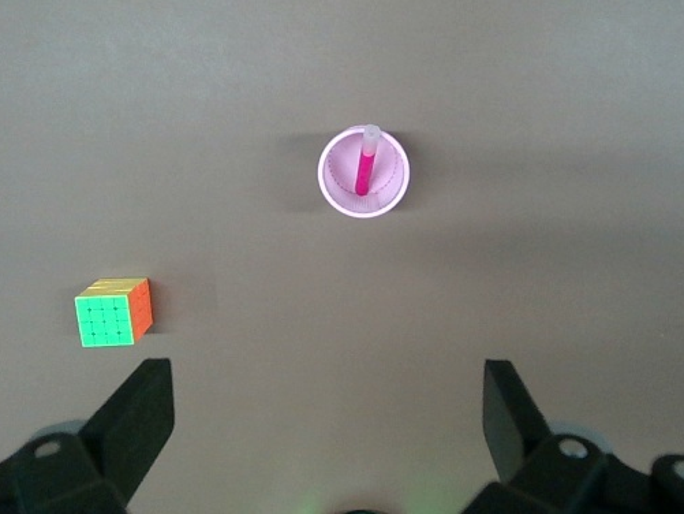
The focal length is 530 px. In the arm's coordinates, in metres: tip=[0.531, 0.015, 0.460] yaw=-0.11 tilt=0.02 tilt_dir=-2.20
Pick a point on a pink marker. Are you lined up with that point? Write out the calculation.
Pink marker: at (372, 131)
Where the gripper would land: (356, 214)
Gap right in the image ≈ 0.017 m
Gap up in the image ≈ 0.081 m
Image right, in the arm's axes = (cos(yaw), sin(yaw)) = (cos(-0.11), sin(-0.11)) = (0.994, -0.110)
Image up, in the arm's axes = (-sin(yaw), cos(yaw)) = (0.110, 0.994)
Move = gap right × image right + gap up × image up = 0.017 × (0.994, -0.110) + 0.081 × (0.110, 0.994) = (0.026, 0.079) m
Goal = tip + move = (0.531, 0.015) + (0.026, 0.079) = (0.557, 0.094) m
Distance to move = √(0.026² + 0.079²) = 0.083 m
Lined up (within 0.02 m)? 0.083 ≥ 0.02, so no
